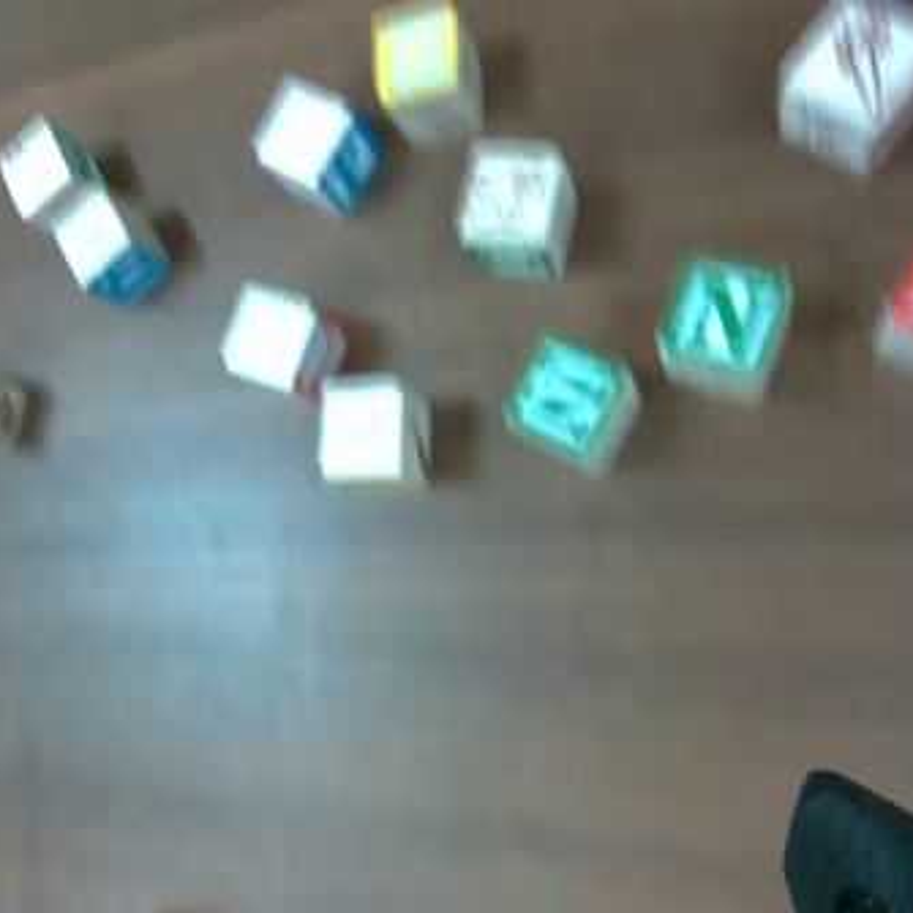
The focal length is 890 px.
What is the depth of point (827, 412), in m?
0.269
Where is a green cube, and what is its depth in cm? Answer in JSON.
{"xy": [573, 404], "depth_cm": 27.2}
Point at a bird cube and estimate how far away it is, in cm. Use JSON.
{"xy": [865, 58], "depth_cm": 24.9}
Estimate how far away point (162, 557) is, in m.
0.362
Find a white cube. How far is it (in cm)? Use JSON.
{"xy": [519, 192], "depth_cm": 28.6}
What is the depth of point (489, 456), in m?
0.311
